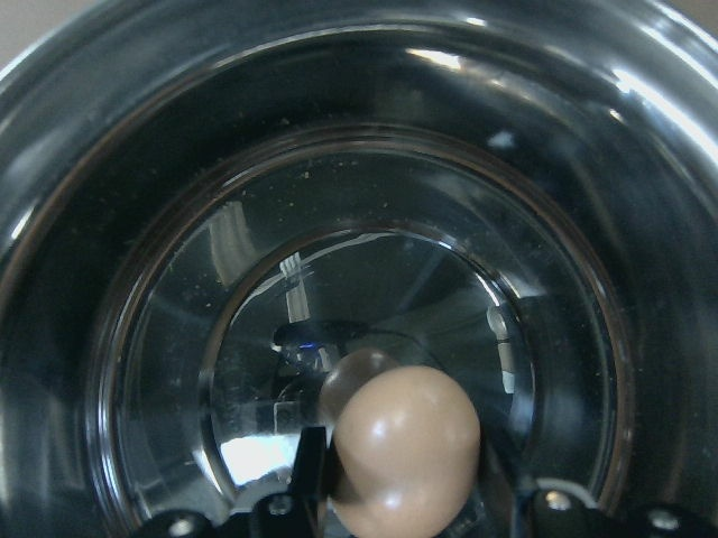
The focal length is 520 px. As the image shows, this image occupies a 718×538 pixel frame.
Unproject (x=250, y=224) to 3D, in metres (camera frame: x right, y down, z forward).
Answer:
(-0.042, -0.016, 0.194)

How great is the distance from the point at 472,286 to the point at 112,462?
14.6 cm

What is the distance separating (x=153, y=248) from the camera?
173 millimetres

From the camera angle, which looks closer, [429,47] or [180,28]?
[180,28]

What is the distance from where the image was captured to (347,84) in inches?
6.05

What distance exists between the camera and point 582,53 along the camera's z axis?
0.447 ft

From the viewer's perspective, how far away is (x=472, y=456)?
0.15 m

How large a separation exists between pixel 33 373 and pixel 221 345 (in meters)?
0.07

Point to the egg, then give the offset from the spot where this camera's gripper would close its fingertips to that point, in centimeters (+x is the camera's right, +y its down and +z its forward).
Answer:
(404,448), offset (-0.1, -1.0, -2.1)

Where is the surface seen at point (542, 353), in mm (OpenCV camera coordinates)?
(71, 34, 208)

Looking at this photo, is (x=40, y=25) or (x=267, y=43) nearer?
(x=267, y=43)

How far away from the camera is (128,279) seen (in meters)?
0.17

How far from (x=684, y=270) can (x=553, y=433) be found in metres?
0.08

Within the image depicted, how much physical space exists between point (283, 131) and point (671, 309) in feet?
0.46

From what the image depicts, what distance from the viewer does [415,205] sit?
0.20 m

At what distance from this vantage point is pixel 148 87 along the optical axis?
12.5cm

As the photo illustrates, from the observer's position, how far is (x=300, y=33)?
0.13m

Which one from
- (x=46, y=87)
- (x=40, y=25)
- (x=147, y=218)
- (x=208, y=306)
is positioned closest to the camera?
(x=46, y=87)
